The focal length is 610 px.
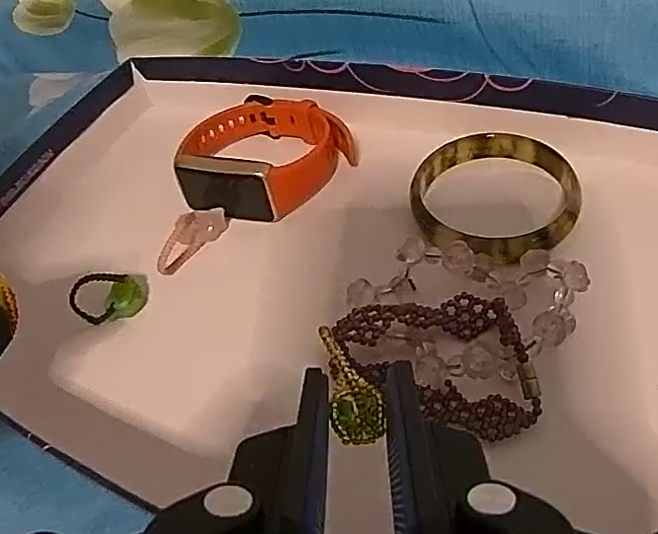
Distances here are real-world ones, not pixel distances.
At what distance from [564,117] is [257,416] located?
0.15 m

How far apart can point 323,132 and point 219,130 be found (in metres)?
0.06

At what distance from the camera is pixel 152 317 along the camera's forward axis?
211 millimetres

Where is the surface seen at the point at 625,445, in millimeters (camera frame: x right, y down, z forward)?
(79, 49, 145)

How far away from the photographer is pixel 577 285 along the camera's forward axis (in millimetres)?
172

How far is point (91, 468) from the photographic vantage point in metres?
0.17

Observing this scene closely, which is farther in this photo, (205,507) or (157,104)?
(157,104)

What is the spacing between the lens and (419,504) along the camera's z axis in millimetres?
82

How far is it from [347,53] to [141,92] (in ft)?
0.38

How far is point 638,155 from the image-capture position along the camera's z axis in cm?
20.6

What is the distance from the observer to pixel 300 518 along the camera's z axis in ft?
0.27

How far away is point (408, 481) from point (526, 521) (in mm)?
20

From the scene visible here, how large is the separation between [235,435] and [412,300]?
0.222ft

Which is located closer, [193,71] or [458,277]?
[458,277]

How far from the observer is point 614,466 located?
5.59 inches

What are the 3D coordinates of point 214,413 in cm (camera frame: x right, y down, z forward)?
(-3.5, 4.5, 18.0)

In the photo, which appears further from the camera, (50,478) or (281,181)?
(281,181)

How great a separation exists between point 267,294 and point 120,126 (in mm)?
151

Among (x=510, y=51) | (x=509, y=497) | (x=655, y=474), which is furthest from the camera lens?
(x=510, y=51)

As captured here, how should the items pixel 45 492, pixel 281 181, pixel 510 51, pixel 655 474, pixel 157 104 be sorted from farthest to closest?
pixel 157 104 → pixel 510 51 → pixel 281 181 → pixel 45 492 → pixel 655 474

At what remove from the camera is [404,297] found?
0.616ft

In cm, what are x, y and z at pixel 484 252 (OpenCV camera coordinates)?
(5.0, -0.5, 19.1)

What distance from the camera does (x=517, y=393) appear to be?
159mm
